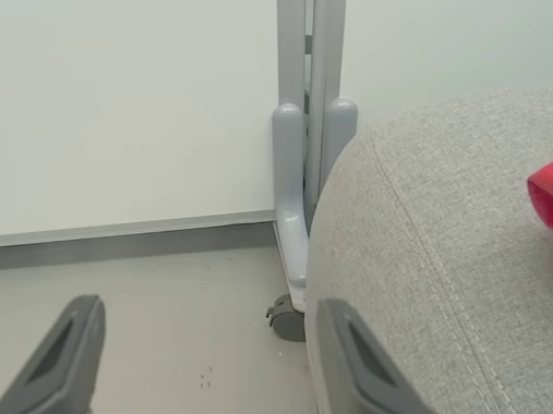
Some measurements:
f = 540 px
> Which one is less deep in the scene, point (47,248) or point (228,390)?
Point (228,390).
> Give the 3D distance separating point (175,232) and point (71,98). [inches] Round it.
12in.
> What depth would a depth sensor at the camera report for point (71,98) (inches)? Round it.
26in.
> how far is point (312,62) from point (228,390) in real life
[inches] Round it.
16in.
